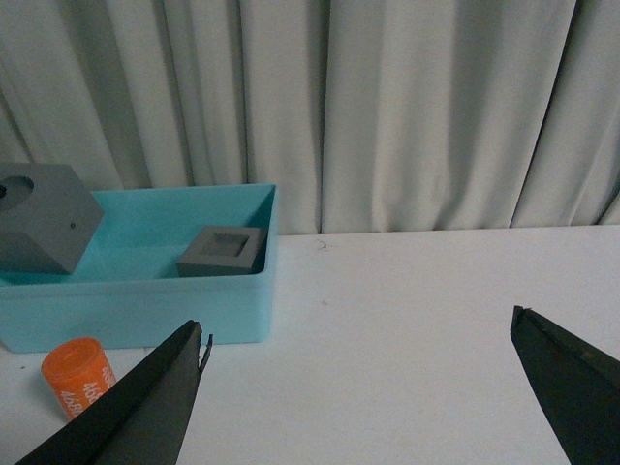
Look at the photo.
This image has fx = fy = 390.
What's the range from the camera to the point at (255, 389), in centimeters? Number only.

39.3

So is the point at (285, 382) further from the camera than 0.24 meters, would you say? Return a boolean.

True

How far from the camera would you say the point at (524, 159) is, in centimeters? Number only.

56.1

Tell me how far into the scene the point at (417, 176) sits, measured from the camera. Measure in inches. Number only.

23.5

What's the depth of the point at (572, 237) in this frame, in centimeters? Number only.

62.1

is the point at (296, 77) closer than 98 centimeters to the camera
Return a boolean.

True

